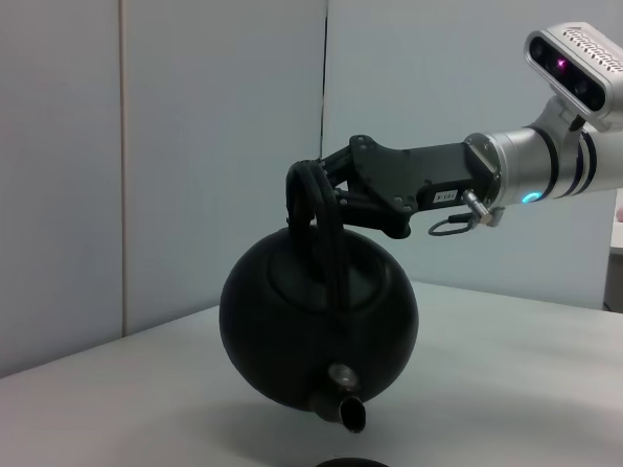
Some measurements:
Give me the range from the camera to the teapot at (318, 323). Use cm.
around 35.7 cm
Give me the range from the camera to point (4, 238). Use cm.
around 50.6 cm
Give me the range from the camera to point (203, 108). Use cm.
around 70.0 cm
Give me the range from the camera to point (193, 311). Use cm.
around 72.5 cm
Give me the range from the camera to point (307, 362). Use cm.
around 35.6 cm
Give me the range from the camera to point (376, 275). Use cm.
around 37.9 cm
